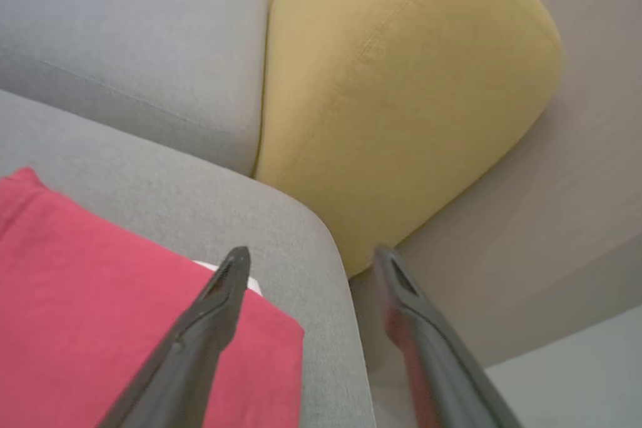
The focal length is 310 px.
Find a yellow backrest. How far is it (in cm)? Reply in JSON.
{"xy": [393, 106], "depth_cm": 37.2}
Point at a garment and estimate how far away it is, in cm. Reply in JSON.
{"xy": [61, 311], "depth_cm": 13.2}
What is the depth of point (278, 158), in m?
0.467
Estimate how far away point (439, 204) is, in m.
0.508
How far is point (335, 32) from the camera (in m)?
0.386
